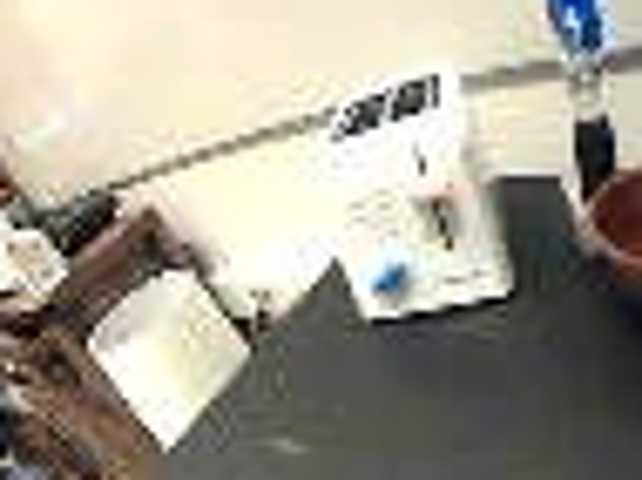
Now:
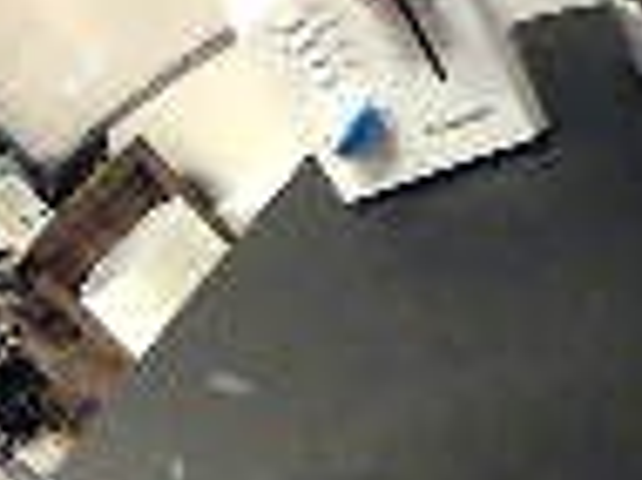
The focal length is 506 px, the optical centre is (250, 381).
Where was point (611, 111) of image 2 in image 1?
[559, 278]
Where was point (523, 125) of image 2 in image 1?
[501, 286]
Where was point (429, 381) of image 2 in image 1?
[435, 455]
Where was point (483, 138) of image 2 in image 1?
[472, 291]
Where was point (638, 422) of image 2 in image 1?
out of view
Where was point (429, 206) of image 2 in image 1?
[430, 333]
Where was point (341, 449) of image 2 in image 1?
out of view
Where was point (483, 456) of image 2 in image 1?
out of view
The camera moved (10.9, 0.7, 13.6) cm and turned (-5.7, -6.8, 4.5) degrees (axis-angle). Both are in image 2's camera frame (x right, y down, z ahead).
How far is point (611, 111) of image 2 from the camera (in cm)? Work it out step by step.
In image 1: (559, 278)
Lens distortion: too large to triangulate
Depth by eye ≈ 26.3 cm
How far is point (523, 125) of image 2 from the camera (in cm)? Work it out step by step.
In image 1: (501, 286)
Lens distortion: too large to triangulate
Depth by eye ≈ 27.8 cm
